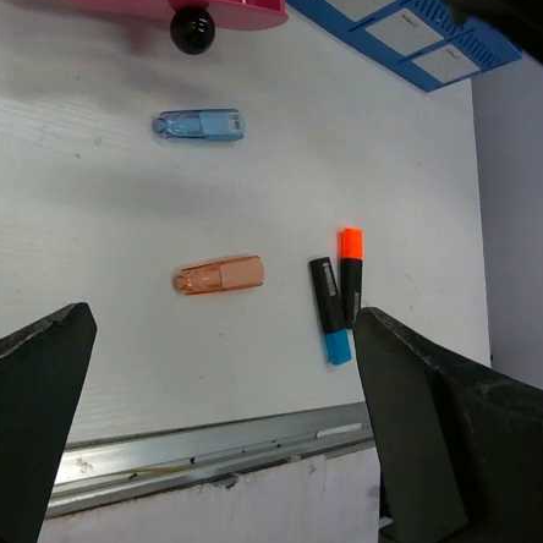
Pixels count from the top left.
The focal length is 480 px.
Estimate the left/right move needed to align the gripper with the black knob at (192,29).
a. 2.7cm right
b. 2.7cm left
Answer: b
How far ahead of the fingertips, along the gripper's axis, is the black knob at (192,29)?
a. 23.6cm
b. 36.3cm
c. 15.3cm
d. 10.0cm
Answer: a
